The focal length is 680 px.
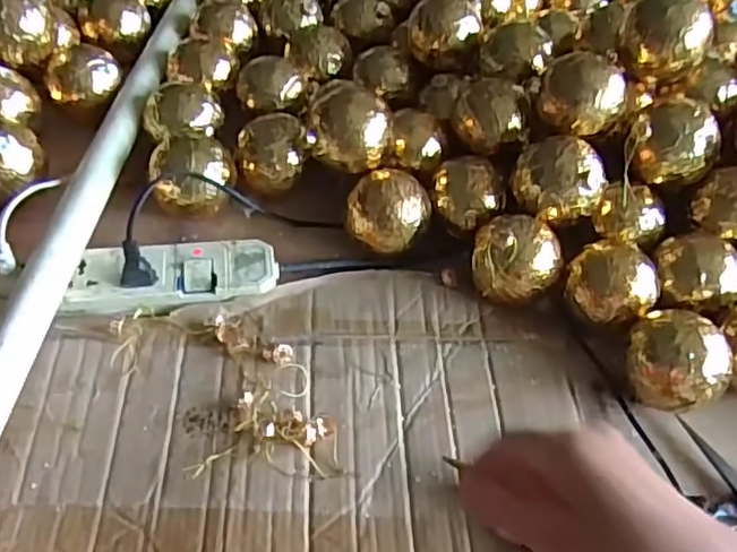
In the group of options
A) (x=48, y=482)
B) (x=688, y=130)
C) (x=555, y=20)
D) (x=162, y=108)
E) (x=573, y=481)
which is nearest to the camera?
(x=573, y=481)

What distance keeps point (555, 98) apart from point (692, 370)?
248 millimetres

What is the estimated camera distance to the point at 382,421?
0.496 meters

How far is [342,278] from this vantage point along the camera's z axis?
57.8 centimetres

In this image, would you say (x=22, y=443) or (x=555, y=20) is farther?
(x=555, y=20)

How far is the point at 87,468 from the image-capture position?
0.454 meters

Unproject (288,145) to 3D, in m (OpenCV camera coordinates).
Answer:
(-0.071, -0.116, 0.602)

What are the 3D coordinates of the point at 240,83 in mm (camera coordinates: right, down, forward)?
(-128, -194, 680)

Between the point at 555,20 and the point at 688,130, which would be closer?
the point at 688,130

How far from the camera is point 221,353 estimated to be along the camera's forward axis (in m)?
0.521

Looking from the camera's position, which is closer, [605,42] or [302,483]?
[302,483]

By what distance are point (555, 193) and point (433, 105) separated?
0.603ft

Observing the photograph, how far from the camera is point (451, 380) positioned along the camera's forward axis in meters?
0.524

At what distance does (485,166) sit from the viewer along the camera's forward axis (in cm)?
59.7

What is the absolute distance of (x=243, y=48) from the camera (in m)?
0.740

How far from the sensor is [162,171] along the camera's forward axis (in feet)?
1.884

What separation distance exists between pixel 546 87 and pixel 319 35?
255mm

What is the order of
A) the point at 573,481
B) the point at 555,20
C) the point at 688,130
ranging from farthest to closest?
1. the point at 555,20
2. the point at 688,130
3. the point at 573,481

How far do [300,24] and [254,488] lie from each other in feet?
1.697

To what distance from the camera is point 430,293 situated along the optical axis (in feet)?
1.891

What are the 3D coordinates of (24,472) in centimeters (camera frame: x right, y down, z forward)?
(-22.7, 13.0, 44.7)

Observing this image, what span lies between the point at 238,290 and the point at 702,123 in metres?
0.396

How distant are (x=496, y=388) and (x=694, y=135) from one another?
274mm
